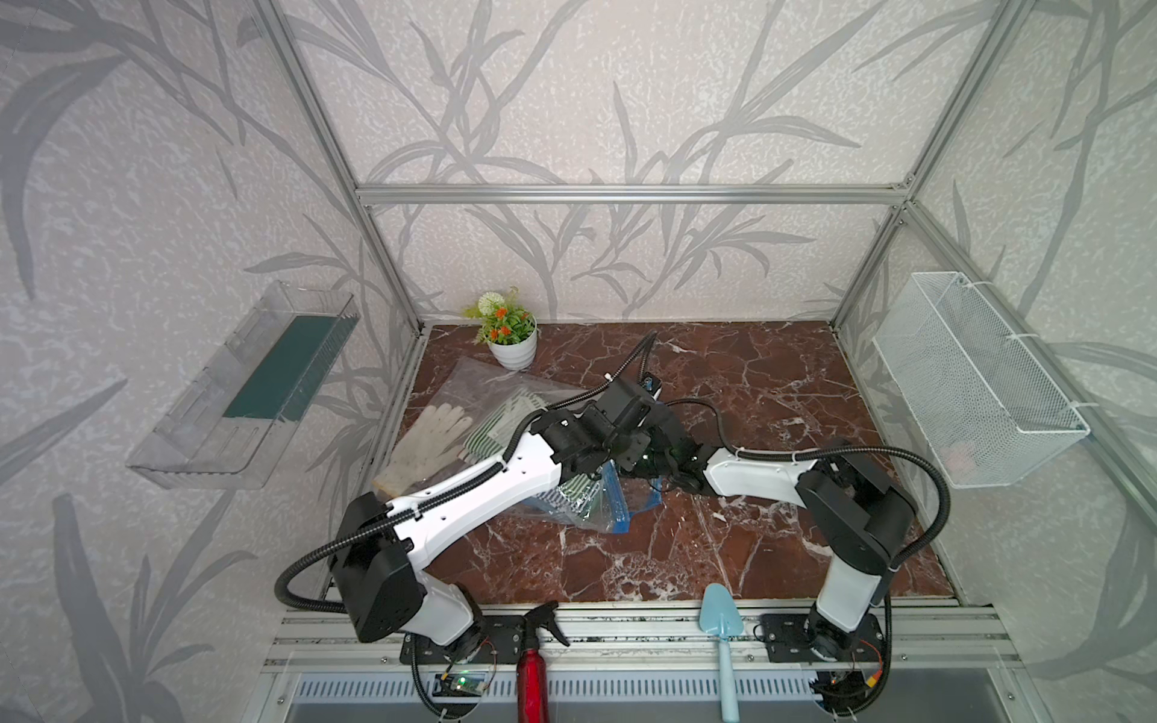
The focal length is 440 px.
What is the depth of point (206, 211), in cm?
63.0
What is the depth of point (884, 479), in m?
0.507
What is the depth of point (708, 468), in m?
0.658
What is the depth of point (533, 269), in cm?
113.7
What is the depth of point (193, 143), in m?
0.611
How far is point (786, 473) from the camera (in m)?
0.540
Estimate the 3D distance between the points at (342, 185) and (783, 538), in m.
1.138
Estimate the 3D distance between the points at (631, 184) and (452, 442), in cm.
68.9
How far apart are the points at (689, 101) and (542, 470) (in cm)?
74.2
